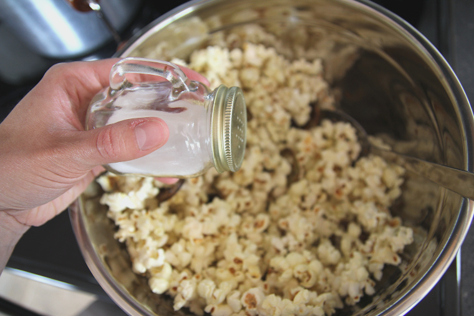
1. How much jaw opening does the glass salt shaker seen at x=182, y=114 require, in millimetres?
Something like 53 millimetres.
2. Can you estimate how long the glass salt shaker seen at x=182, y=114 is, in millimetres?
79 millimetres end to end.
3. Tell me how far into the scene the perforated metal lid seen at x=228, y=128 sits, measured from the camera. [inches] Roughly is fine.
7 inches from the camera.
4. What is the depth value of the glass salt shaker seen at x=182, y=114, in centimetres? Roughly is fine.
That's 19 centimetres.
